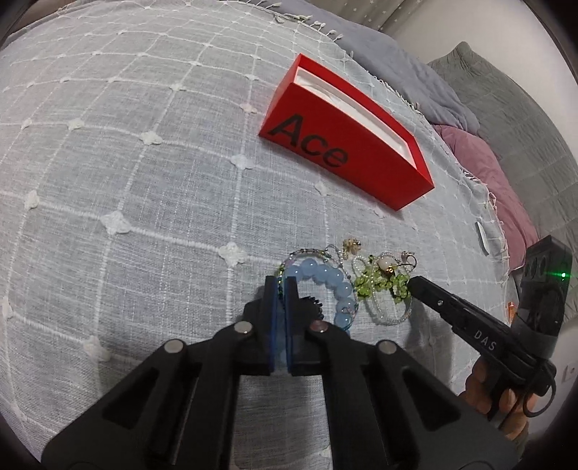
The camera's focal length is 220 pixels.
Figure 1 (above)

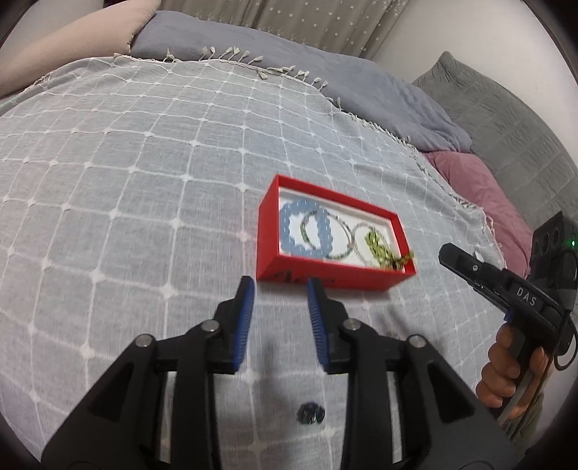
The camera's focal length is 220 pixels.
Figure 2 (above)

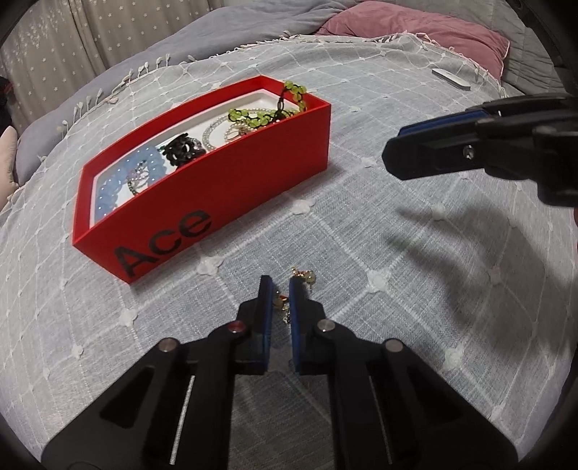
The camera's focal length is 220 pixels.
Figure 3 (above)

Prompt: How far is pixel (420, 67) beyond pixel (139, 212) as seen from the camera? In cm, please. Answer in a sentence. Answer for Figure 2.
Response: Pixel (420, 67) sits 101cm further back.

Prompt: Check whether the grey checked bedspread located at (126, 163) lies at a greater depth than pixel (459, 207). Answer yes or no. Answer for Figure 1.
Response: no

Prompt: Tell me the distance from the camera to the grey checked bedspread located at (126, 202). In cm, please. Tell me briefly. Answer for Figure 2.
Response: Maybe 20cm.

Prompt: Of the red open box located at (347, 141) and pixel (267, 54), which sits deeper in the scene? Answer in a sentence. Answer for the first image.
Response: That's pixel (267, 54).

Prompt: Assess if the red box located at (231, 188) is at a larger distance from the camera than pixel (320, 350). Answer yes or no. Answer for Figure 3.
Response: yes

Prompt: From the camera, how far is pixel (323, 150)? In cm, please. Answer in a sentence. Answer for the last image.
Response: The camera is 15cm from pixel (323, 150).

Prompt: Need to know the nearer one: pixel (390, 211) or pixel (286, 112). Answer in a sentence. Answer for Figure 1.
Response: Pixel (286, 112) sits closer.

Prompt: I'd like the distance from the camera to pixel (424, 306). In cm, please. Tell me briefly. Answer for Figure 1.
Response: 19cm from the camera.

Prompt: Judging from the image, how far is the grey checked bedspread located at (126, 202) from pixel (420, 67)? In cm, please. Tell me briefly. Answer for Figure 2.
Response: Roughly 213cm.

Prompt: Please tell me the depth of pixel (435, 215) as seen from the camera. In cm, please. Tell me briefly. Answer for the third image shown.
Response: 13cm from the camera.

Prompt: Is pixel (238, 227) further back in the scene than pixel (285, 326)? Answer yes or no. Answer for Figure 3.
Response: yes

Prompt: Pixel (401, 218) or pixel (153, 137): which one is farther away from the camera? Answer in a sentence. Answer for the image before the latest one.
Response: Pixel (401, 218) is deeper.

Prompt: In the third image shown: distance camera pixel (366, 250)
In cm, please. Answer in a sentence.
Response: Pixel (366, 250) sits about 13cm away.

